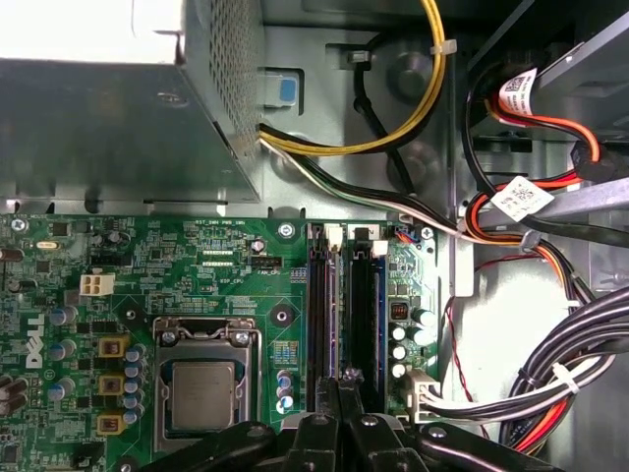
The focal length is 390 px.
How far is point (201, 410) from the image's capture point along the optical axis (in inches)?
7.43

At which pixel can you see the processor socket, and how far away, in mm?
(201,393), 189 mm

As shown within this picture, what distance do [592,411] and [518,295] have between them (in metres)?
0.08

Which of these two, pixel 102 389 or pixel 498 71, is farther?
pixel 102 389

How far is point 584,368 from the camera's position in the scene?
14.9 cm

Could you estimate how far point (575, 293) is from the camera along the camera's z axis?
170mm

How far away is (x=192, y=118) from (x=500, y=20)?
0.19 meters

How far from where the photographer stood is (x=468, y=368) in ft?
0.71

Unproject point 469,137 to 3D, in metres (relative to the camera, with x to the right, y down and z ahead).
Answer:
(0.059, -0.040, 0.148)

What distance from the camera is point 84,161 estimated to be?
0.399 feet

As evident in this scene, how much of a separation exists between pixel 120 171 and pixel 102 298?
88mm

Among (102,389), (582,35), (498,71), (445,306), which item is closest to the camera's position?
(582,35)

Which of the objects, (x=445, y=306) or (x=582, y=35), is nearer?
(x=582, y=35)

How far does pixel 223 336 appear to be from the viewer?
0.638 ft

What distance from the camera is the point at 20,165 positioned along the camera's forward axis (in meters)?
0.13

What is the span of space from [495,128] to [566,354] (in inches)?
4.51

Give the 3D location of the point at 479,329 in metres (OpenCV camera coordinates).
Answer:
(0.094, 0.050, 0.219)

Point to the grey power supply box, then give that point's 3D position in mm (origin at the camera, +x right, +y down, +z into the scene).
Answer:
(119, 129), at (-45, -26, 90)

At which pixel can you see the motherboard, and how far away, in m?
[146, 265], 0.197 m

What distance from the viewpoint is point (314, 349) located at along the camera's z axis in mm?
195
